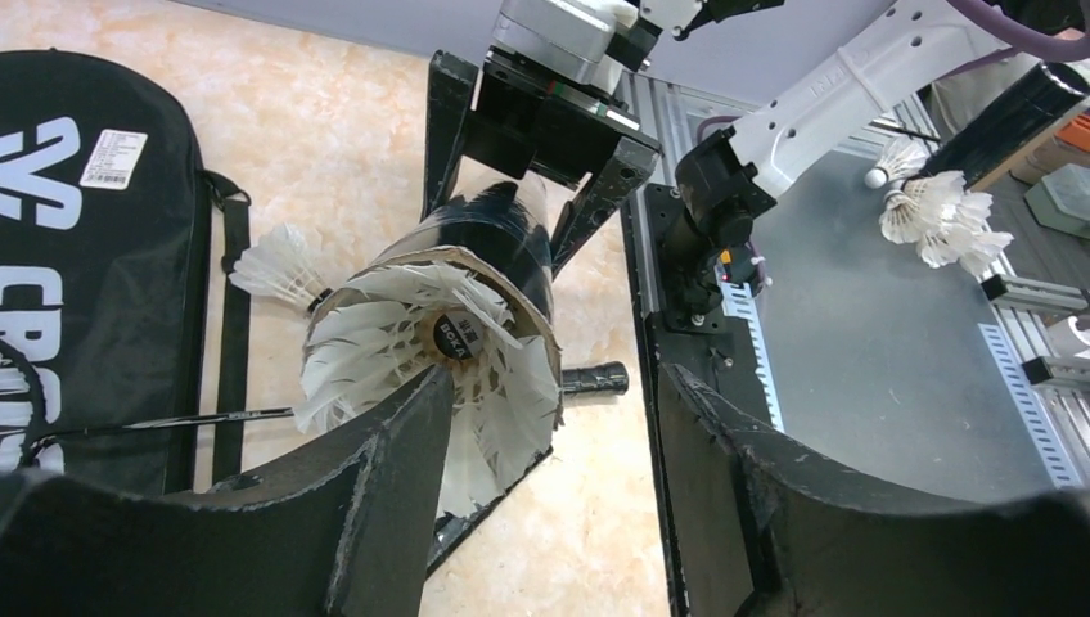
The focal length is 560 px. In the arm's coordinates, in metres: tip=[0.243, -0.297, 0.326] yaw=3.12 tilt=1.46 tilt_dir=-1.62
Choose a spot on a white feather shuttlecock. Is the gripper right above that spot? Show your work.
White feather shuttlecock: pixel (274, 273)
Spot straight below the gripper: (554, 380)
Offset right in the image ≈ -0.163 m
Offset up in the image ≈ 0.197 m
Image right, in the arm's axes = (cos(yaw), sin(yaw)) = (cos(3.12), sin(3.12)) = (-1.000, 0.022)
Image up, in the arm's axes = (-sin(yaw), cos(yaw)) = (-0.022, -1.000)
Move = offset right × image right + offset up × image up = -0.163 × (-1.000, 0.022) + 0.197 × (-0.022, -1.000) = (0.159, -0.201) m
Target = tip + move = (0.243, -0.297) + (0.159, -0.201) = (0.402, -0.498) m
Length of the move = √(0.159² + (-0.201)²) = 0.256 m
Lined up (within 0.02 m)? 0.256 ≥ 0.02, so no
